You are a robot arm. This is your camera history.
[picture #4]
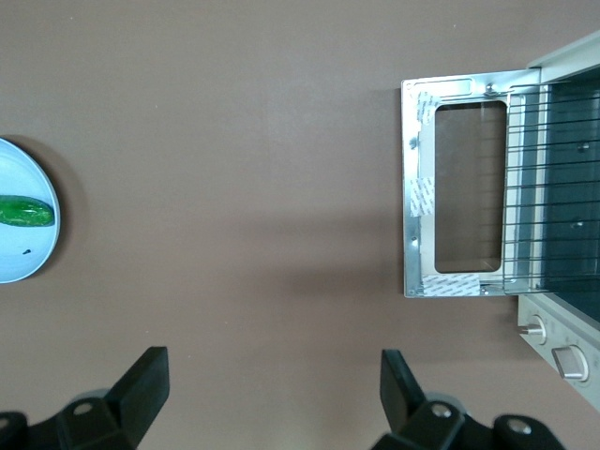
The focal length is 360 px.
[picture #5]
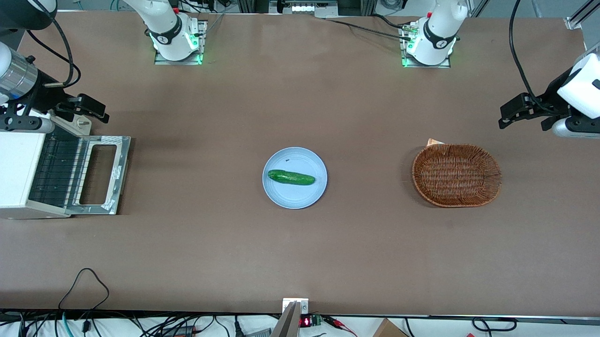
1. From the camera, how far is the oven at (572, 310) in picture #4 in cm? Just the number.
39.3
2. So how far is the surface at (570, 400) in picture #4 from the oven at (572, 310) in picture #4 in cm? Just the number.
26.8
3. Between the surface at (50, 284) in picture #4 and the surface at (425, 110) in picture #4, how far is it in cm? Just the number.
62.5
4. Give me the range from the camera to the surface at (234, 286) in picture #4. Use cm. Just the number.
55.6
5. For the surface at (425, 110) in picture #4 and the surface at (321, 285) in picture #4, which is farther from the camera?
surface at (321, 285) in picture #4
